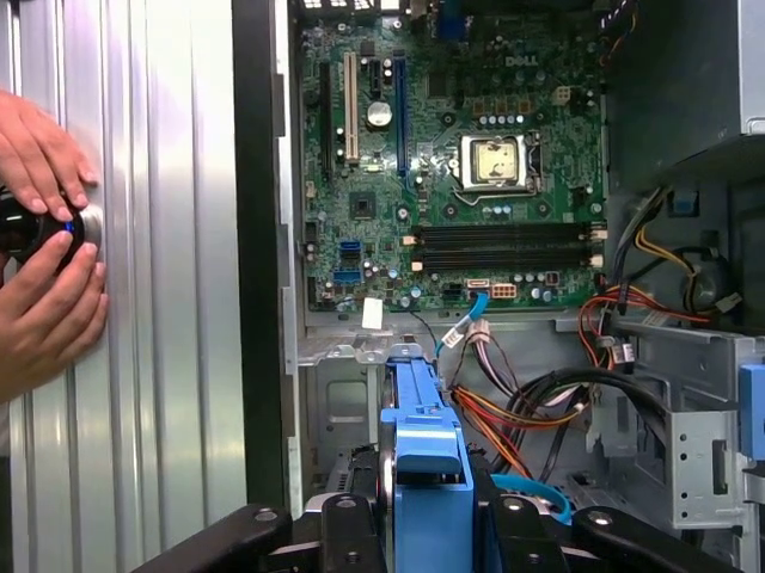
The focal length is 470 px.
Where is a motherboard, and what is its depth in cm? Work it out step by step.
Location: (452, 136)
Edge pixels: (303, 164), (602, 160)
Apparent size = sqrt((602 - 303)**2 + (164 - 160)**2) = 299 px
Real size ~ 24.9 cm
Distance = focal length * real size / apparent size = 470 * 24.9 / 299 = 39.1 cm
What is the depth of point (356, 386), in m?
0.411
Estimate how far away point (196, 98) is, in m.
0.414
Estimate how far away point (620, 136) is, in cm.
37.7
